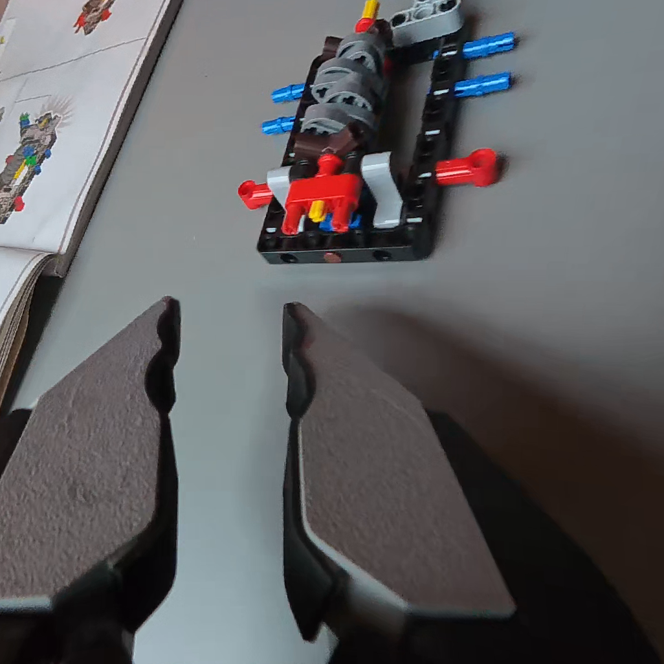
Prompt: How much distance separates the camera from point (166, 147), in inches? Number only.
Response: 9.4

Prompt: How far is the grey table near (620, 339) from where the picture was taken, in inches? Number only.
Response: 5.6

Prompt: Given point (400, 536) and point (31, 226), return the one closer to the camera.
Response: point (400, 536)

Prompt: Please report the distance between the lens and point (124, 495). [inches] Number only.
Response: 2.8

Prompt: Is point (547, 125) set back farther from the camera than point (358, 540)? (Y/N)
Response: Y

Prompt: For this image, is point (304, 230) less than 20 in away from the camera? (Y/N)
Response: Y

Prompt: Estimate the real-world distance between point (124, 495) and the grey table near (620, 339). [inches] Number only.
Response: 4.8

